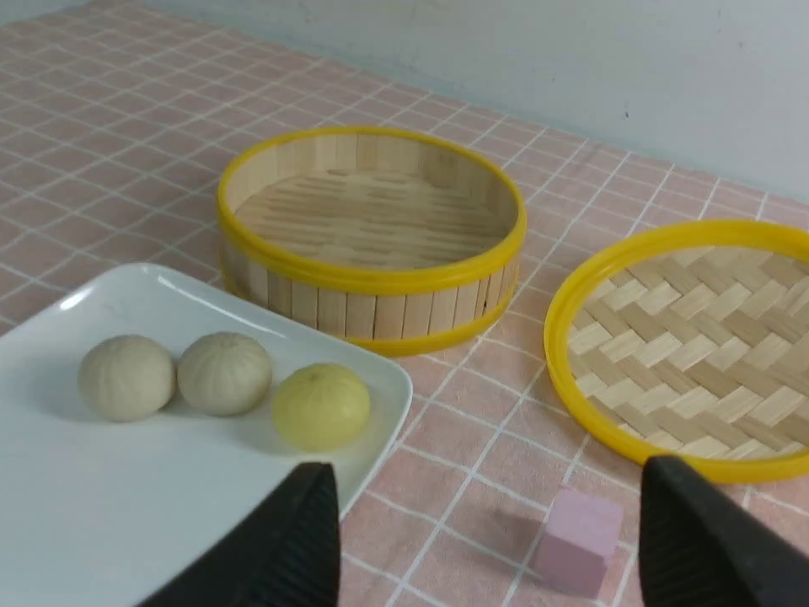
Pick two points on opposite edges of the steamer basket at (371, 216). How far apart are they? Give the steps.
Physical size ≈ 22.5 cm
Opposite edges: (224, 174), (513, 286)
Apparent size = sqrt((513 - 224)^2 + (286 - 174)^2) = 310 px
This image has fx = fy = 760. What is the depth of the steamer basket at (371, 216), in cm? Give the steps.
Depth = focal length * physical size / apparent size = 760 * 22.5 / 310 = 55.2 cm
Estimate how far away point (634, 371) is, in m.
0.514
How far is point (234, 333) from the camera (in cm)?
45.1
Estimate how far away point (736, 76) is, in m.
0.750
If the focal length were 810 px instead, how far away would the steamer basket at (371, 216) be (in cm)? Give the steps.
Depth = focal length * physical size / apparent size = 810 * 22.5 / 310 = 58.8 cm
